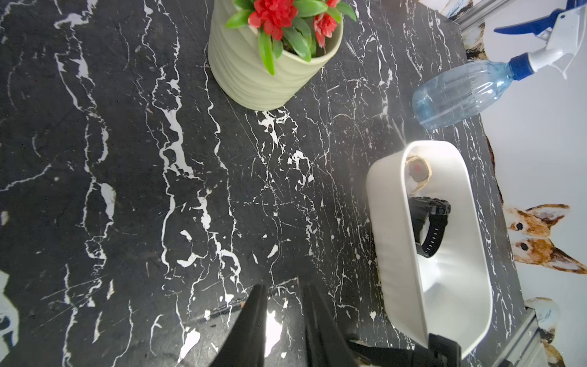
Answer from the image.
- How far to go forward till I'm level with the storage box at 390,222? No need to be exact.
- 0.14 m
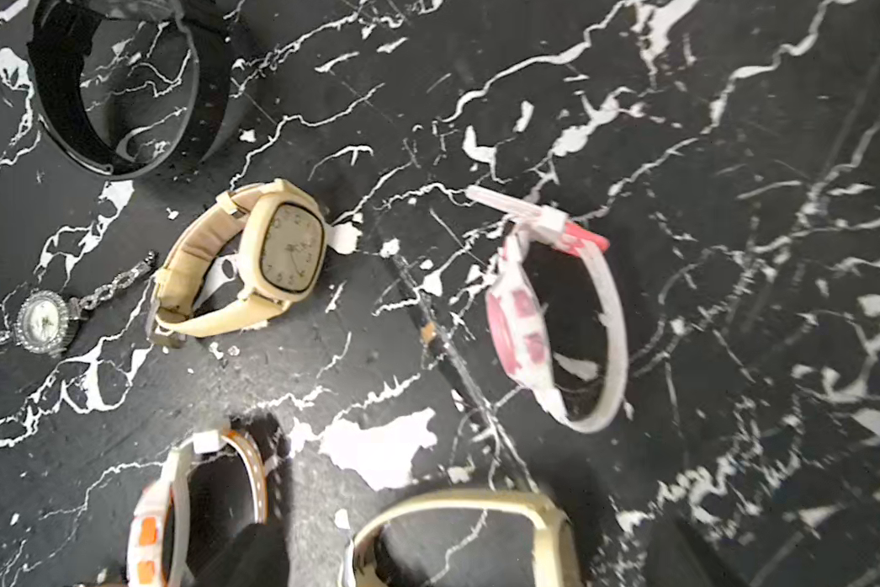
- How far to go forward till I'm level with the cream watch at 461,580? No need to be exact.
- 0.06 m
